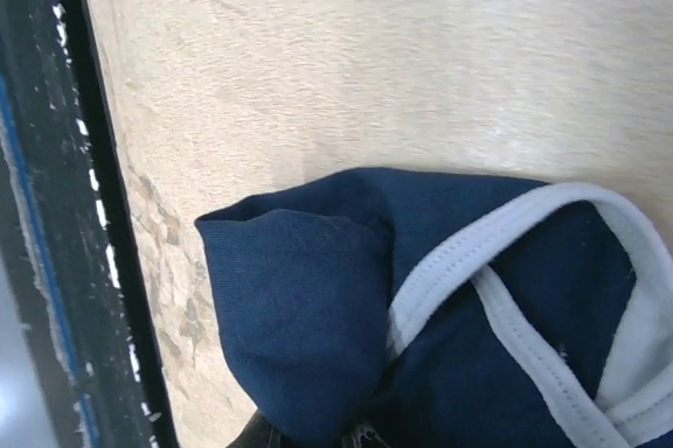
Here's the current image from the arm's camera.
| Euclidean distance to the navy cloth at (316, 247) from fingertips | 57 millimetres. |
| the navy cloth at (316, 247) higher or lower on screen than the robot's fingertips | Higher. |
